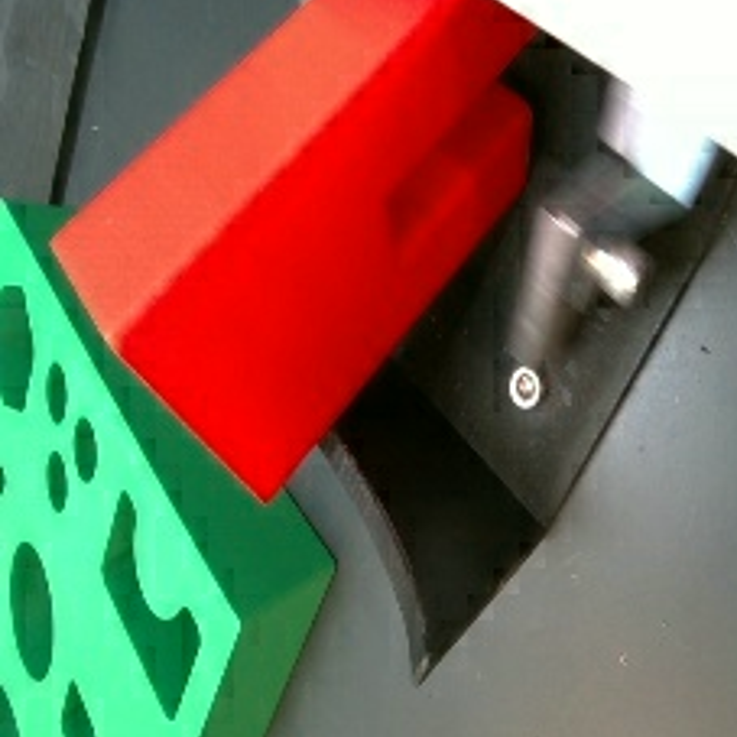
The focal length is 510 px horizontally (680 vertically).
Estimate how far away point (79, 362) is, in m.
0.223
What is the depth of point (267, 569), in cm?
18.8
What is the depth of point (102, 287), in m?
0.077
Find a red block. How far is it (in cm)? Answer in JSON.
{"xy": [264, 258], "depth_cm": 8.7}
